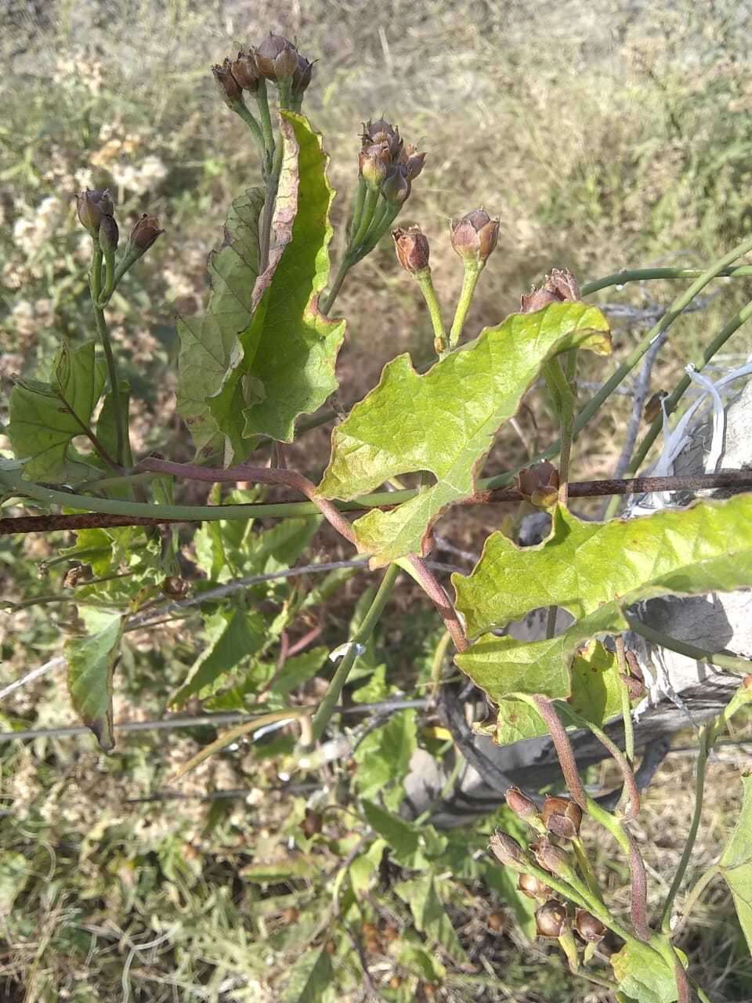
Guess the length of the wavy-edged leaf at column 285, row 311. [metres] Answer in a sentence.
It's about 0.072 m long.
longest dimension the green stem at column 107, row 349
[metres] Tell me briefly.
Somewhere around 0.048 m.
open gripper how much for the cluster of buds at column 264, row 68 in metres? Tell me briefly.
Close to 0.022 m.
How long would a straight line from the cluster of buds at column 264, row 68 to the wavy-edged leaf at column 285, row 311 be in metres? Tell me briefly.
About 0.056 m.
